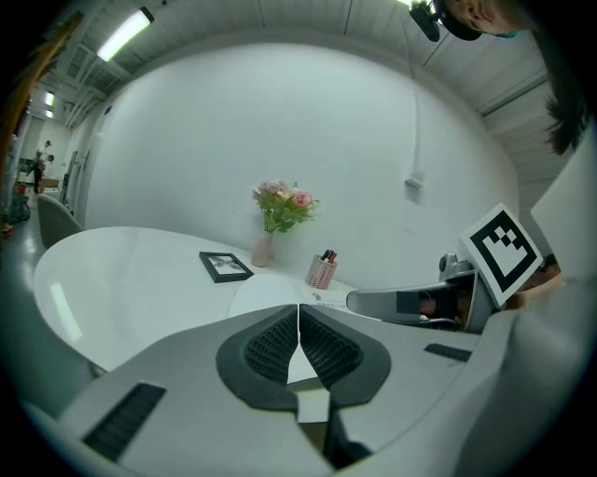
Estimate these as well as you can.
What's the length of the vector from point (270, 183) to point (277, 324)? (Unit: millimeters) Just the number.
423
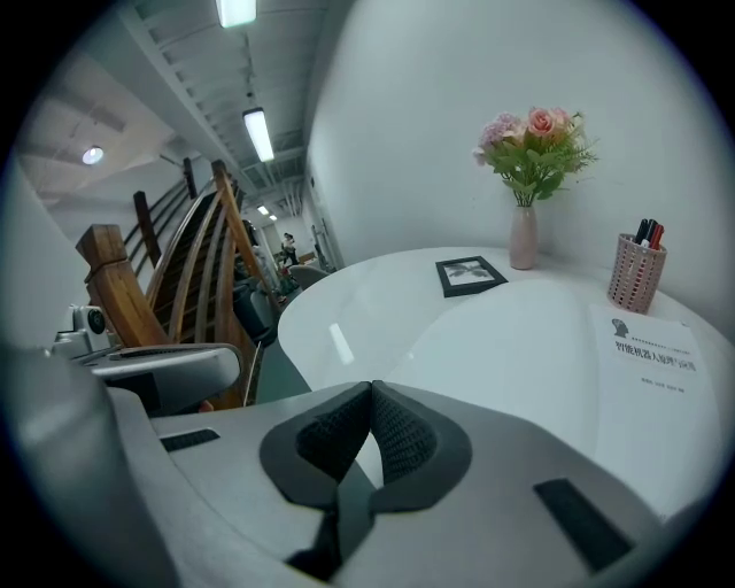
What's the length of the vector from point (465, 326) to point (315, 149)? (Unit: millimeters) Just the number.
2523
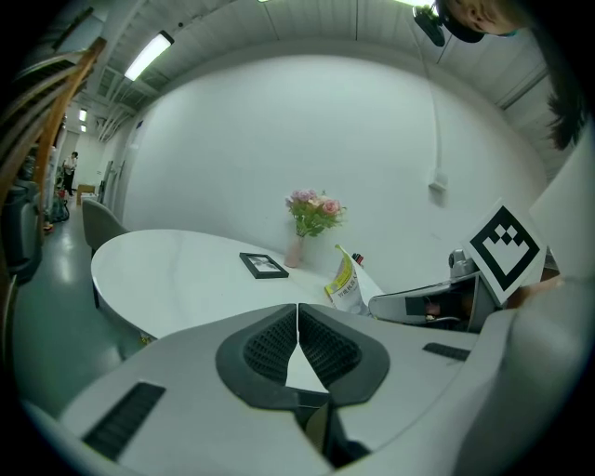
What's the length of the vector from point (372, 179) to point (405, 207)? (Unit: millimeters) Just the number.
206
